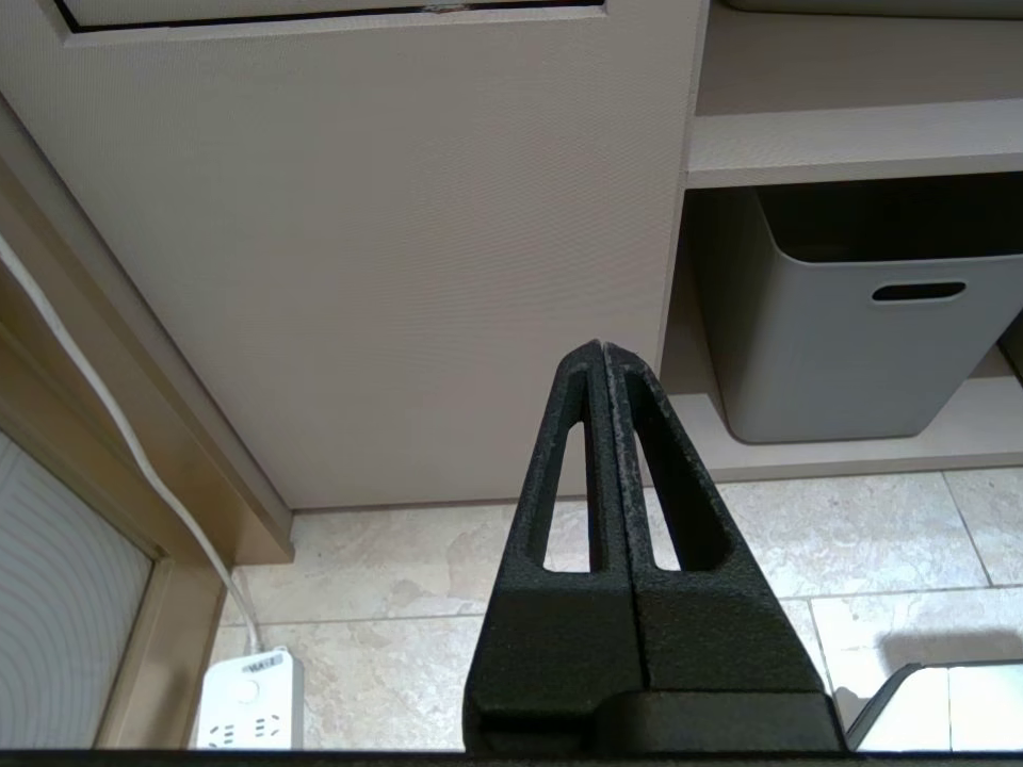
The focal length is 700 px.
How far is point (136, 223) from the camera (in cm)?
47.6
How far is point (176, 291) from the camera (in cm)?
52.7
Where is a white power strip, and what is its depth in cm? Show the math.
Location: (250, 712)
Edge pixels: (201, 698), (303, 698)
Apparent span = 303 - 201 = 102 px
Real span ≈ 9.8 cm
Depth = focal length * real span / apparent span = 700 * 9.8 / 102 = 67.3 cm
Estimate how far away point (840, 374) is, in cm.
70.7
